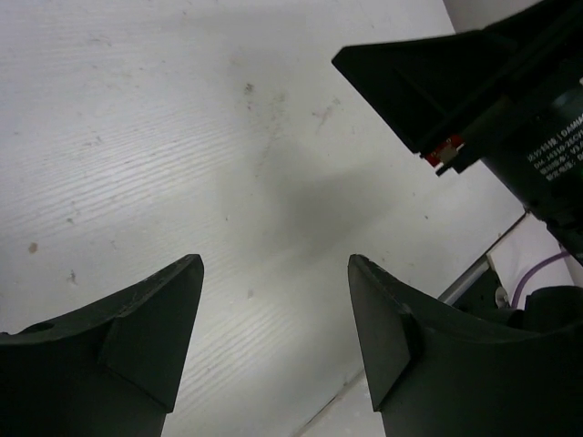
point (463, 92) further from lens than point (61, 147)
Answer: no
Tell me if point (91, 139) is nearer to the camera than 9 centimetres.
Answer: no
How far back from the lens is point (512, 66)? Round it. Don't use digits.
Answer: sixteen centimetres
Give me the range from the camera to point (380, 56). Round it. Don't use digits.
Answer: twenty centimetres
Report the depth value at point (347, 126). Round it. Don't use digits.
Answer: thirty-six centimetres
